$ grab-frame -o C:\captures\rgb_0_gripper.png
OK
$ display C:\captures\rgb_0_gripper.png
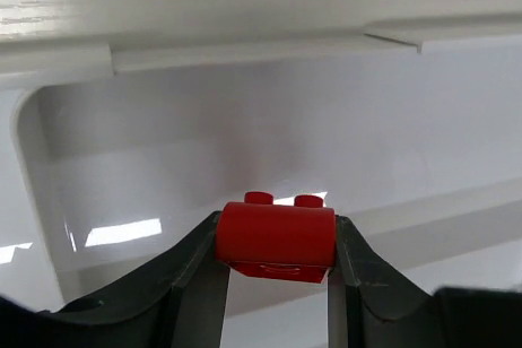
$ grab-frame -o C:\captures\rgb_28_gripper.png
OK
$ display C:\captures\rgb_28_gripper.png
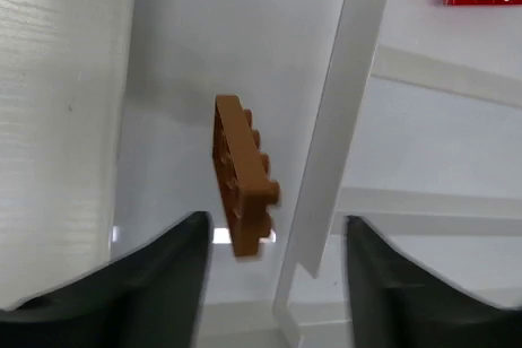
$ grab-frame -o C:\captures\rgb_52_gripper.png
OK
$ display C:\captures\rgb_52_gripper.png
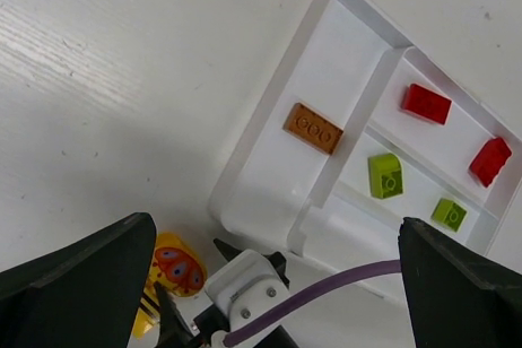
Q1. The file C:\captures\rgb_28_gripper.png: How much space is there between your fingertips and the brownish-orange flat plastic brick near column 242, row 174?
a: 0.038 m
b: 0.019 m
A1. b

